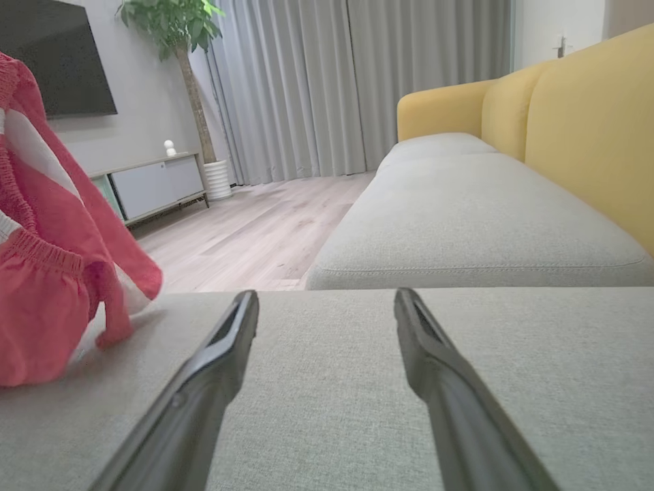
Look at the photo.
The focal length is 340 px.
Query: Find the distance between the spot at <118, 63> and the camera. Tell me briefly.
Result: That's 2618 mm.
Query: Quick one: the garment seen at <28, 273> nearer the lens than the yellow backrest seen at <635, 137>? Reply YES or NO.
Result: YES
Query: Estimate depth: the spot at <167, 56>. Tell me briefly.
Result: Maybe 3012 mm.
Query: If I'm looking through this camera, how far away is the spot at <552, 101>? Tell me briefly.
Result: About 1054 mm from the camera.
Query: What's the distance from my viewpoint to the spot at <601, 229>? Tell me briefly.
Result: That's 548 mm.
